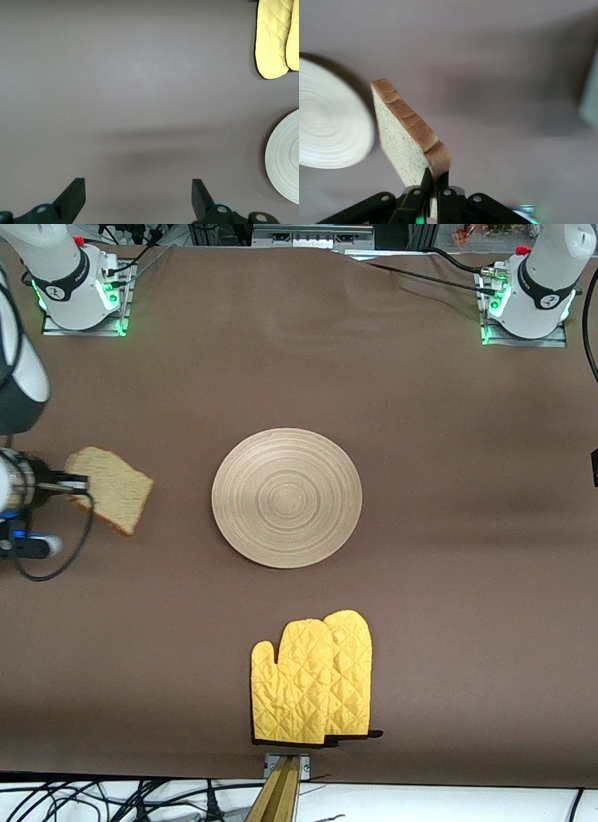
1. Looking at this photo, what's the depth of the plate at pixel 285,159?
a: 29.6 cm
b: 51.7 cm
b
2. Guess how far the point at 40,106 is from the lens.
a: 32.5 cm
b: 53.1 cm
c: 19.9 cm
b
3. What's the distance from my viewpoint to the point at 211,77?
a: 93.2 cm
b: 51.5 cm
b
4. From where this photo was taken, how far away is the point at 157,82?
a: 97.2 cm
b: 27.7 cm
c: 51.9 cm
c
5. depth from camera for the point at 109,7
a: 50.0 cm
b: 34.6 cm
a
6. Please give distance of the plate at pixel 285,159 from the point at 157,82.
a: 43.0 cm
b: 81.0 cm
a
7. Length of the straight line joining the point at 191,180 and the point at 201,30?
a: 11.6 cm
b: 43.8 cm
c: 6.0 cm
d: 22.6 cm
b
8. i need the depth for the point at 201,30
a: 50.3 cm
b: 33.2 cm
c: 76.2 cm
a
